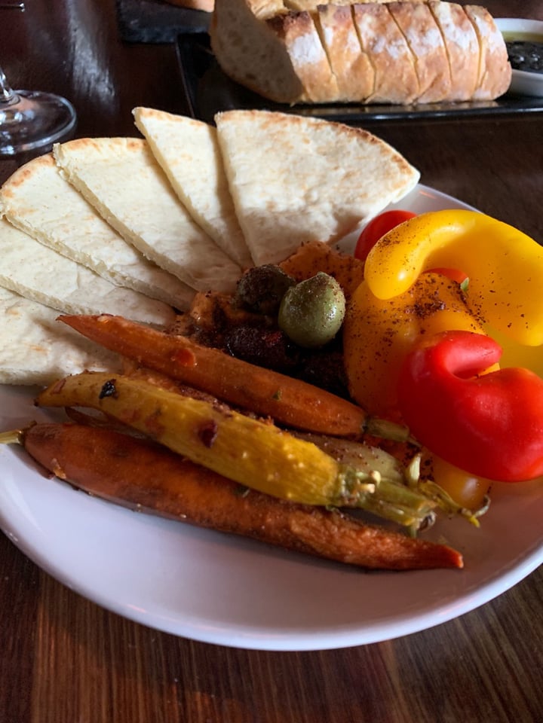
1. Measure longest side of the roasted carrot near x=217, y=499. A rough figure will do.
roughly 13 cm
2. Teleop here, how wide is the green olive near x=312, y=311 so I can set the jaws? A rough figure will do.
roughly 2 cm
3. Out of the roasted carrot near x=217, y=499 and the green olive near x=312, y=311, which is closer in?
the roasted carrot
